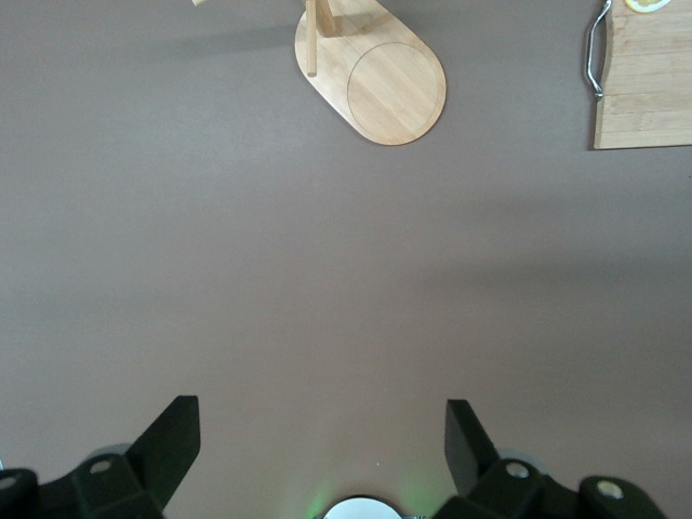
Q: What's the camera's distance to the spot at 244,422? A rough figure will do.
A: 69 cm
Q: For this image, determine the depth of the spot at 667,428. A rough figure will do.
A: 64 cm
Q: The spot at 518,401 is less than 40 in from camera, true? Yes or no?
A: yes
